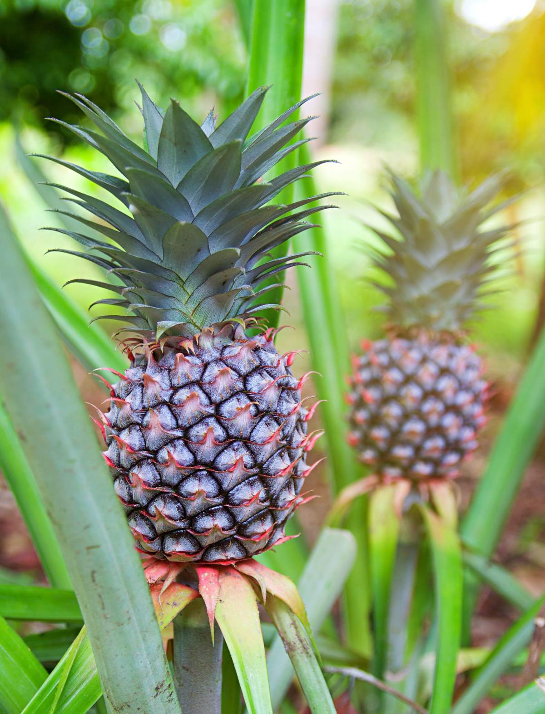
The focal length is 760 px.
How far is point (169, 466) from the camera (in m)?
0.407
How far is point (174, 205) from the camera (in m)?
0.418
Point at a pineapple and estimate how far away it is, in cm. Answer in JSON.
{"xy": [193, 330], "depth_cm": 43.2}
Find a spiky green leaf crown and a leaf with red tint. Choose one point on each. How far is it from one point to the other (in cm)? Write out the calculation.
Spiky green leaf crown: pixel (190, 215), depth ≈ 42.5 cm
Leaf with red tint: pixel (277, 589), depth ≈ 42.8 cm
Offset across the image ≈ 21.6 cm
Depth offset = 42.8 - 42.5 = 0.3 cm
Straight-line distance = √(offset across the image² + depth offset²) = √(21.6² + 0.3²) = 21.6 cm
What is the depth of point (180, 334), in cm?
43.2
